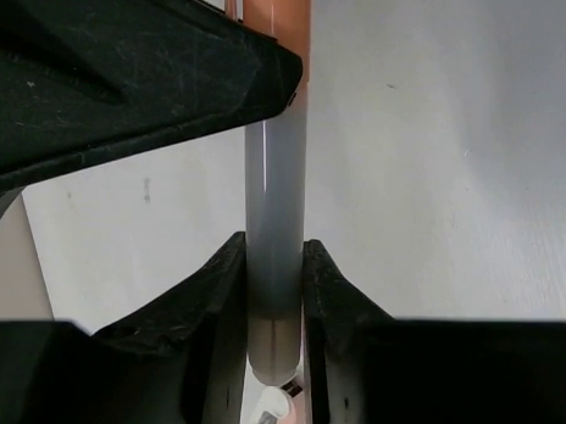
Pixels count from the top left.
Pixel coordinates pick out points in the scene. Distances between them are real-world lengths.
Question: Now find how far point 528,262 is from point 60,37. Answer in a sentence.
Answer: The distance is about 23.5 cm.

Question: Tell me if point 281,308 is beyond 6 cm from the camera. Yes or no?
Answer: yes

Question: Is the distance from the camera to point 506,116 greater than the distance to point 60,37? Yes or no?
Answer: yes

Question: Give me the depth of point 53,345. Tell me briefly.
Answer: Roughly 3.4 cm.

